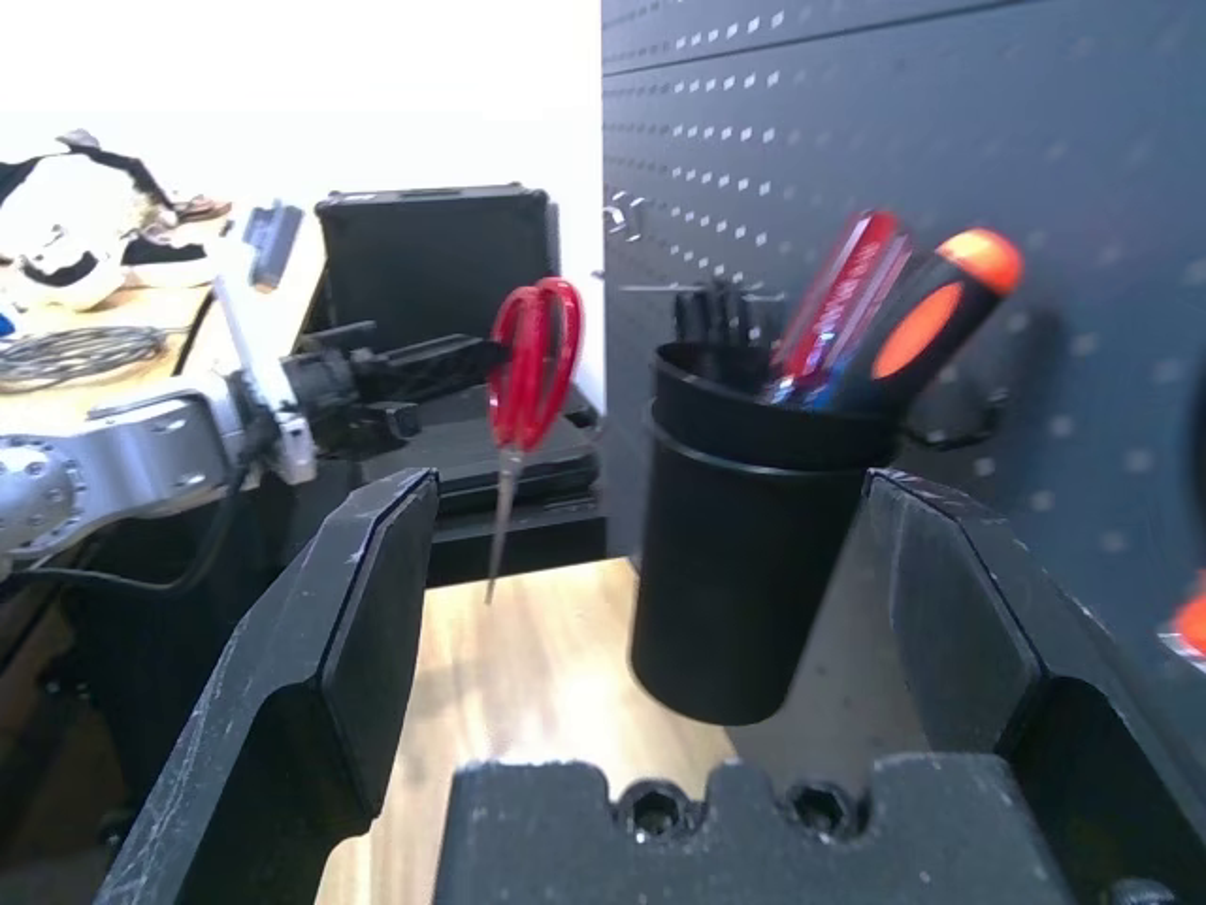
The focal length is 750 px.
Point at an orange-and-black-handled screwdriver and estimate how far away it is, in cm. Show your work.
Location: (945, 300)
Endpoints: (884, 302), (948, 358)
Size in pixels = sqrt((948 - 884)^2 + (358 - 302)^2) = 85 px
Actual size: about 2.4 cm
Distance = focal length * actual size / size in pixels = 750 * 2.4 / 85 = 21.2 cm
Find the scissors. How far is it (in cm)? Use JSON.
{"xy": [524, 394], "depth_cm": 37.8}
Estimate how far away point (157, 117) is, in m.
1.82
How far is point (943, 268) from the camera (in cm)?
20.8
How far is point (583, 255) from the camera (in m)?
1.53
